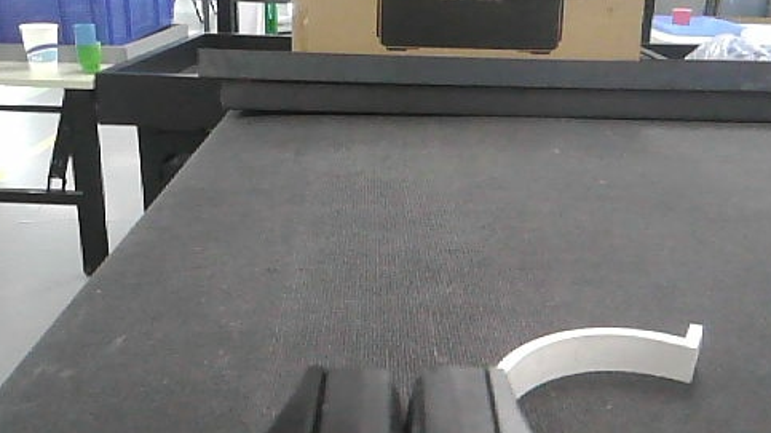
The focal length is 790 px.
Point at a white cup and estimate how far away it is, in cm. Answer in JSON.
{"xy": [37, 34], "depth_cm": 143.5}
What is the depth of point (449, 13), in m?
1.004
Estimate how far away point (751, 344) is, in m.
0.467
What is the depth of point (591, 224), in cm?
65.3
